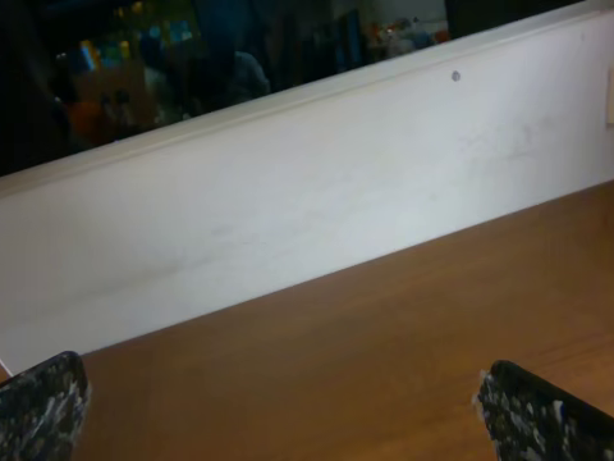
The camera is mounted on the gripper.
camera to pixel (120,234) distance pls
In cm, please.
Its depth is about 79.4 cm.

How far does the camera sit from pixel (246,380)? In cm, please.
Pixel (246,380) sits about 68.3 cm away.

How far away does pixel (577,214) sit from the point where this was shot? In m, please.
Maybe 0.896 m.

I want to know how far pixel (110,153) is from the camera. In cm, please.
Close to 75.6 cm.

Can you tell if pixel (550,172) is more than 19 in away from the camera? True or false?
True

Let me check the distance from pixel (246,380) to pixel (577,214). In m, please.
The distance is about 0.764 m.

